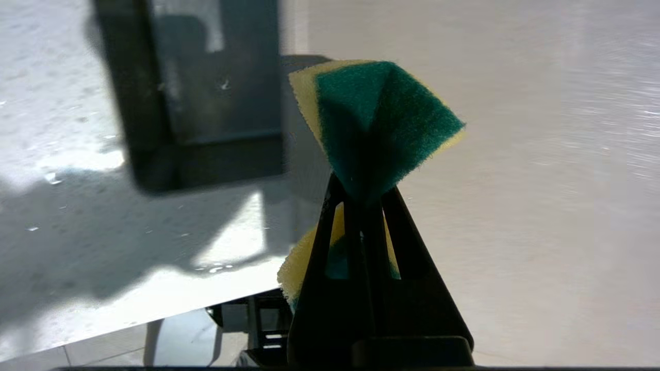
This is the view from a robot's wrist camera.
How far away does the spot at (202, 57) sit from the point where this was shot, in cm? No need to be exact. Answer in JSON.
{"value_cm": 26}
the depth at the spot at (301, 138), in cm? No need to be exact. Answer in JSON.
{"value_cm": 28}
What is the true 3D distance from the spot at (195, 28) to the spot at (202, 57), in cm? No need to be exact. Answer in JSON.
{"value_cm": 2}
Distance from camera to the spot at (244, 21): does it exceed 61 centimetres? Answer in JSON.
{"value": false}
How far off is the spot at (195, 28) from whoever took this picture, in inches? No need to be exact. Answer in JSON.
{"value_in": 10}
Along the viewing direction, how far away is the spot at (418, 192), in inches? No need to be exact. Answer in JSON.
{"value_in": 12}
